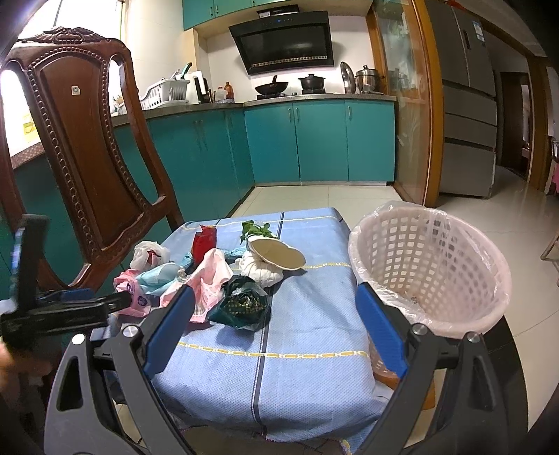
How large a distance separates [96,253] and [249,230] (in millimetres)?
261

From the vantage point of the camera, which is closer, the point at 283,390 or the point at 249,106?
the point at 283,390

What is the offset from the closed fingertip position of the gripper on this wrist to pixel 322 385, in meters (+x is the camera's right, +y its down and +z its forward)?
(0.044, 0.120, 0.040)

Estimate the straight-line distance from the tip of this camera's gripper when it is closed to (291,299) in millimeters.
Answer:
162

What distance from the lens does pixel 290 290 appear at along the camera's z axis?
11.50 inches

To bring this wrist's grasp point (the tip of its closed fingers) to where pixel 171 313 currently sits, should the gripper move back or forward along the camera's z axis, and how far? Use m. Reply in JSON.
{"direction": "back", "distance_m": 0.047}

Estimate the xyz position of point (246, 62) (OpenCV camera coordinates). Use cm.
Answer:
(-31.4, -172.0, 172.3)

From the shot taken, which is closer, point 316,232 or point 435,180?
point 316,232

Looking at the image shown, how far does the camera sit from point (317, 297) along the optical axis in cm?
27.5

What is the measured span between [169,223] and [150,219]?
10.1 cm

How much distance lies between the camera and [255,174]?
6.437ft

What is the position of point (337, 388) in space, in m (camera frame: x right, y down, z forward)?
(0.060, 0.157, 0.163)

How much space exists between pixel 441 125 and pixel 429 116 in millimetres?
99

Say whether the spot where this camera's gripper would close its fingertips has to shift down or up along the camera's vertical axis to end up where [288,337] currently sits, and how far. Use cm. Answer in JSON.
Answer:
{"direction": "down", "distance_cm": 9.0}

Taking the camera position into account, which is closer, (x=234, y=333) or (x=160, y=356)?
(x=160, y=356)

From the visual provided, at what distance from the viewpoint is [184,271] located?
34.8cm

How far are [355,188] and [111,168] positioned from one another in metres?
1.80

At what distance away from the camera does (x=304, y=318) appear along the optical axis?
249 millimetres

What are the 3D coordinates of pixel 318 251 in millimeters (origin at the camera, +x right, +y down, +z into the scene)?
(71, 39, 363)

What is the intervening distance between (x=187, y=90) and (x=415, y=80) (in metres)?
1.48

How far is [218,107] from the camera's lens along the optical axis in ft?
4.03

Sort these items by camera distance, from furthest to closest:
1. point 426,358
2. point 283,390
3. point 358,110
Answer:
1. point 358,110
2. point 283,390
3. point 426,358

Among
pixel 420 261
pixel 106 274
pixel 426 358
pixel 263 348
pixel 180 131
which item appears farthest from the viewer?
pixel 180 131

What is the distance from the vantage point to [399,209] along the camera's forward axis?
35.4cm

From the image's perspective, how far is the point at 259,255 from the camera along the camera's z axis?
0.942 ft

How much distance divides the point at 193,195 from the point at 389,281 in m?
0.98

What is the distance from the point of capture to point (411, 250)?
0.38 metres
